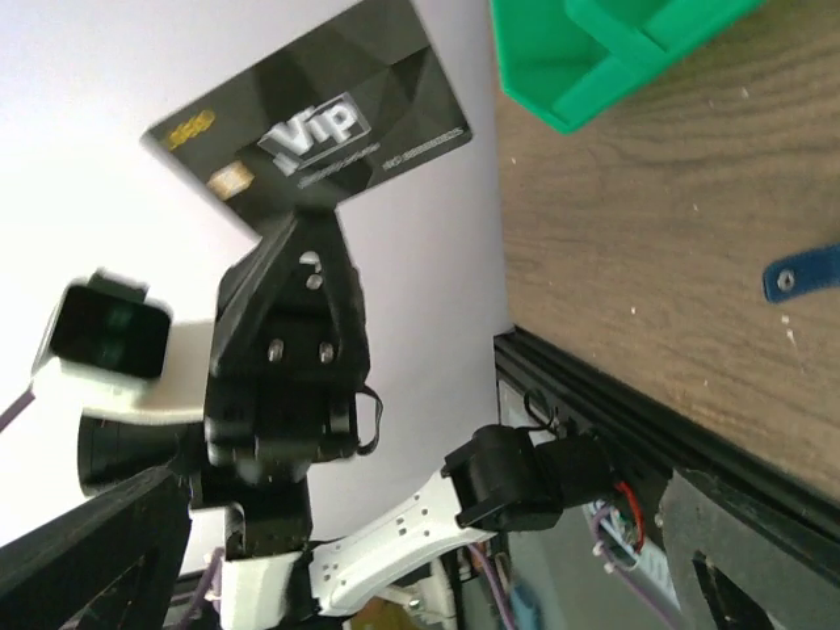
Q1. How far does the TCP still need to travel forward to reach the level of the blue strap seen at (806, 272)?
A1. The blue strap seen at (806, 272) is 6.1 in ahead.

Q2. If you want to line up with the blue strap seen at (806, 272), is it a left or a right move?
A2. Right, I think.

